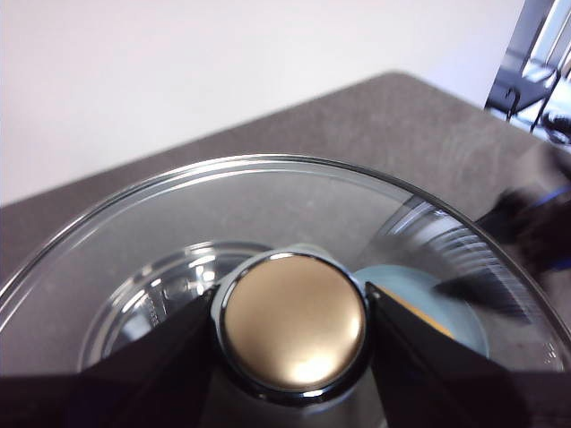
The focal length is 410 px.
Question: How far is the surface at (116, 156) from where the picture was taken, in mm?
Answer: About 776mm.

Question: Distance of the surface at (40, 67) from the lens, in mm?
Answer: 612mm from the camera.

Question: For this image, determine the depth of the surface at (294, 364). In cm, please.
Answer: Roughly 9.5cm from the viewpoint.

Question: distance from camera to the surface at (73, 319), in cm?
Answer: Looks like 17.0cm.

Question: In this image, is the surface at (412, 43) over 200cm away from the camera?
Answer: no

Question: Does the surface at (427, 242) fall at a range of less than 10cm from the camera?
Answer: no

